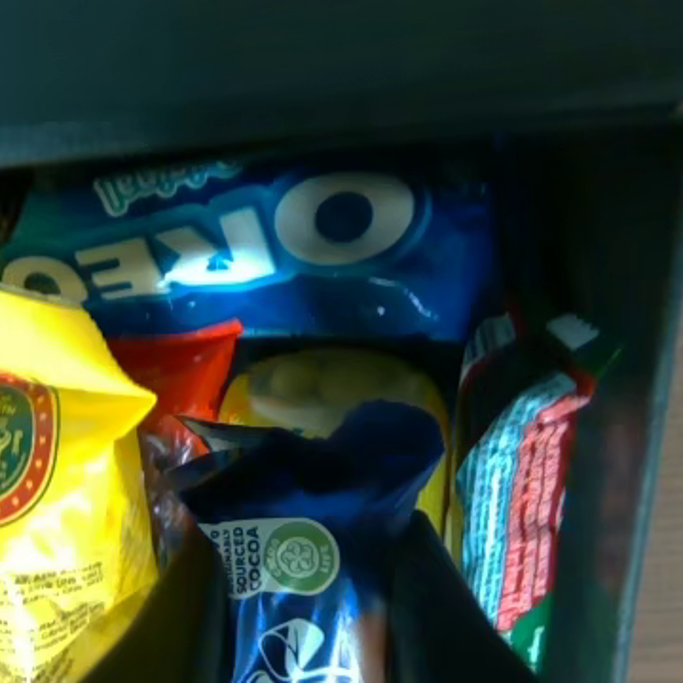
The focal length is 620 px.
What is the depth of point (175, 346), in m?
0.143
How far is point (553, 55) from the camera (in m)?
0.080
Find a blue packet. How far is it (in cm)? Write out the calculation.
Location: (331, 245)
Opposite edges: (14, 235), (494, 246)
Apparent span = √((494 - 14)² + (246 - 235)²) = 480 px
Actual span ≈ 10.3 cm
Depth = focal length · actual span / apparent span = 620 · 10.3 / 480 = 13.3 cm
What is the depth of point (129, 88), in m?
0.085
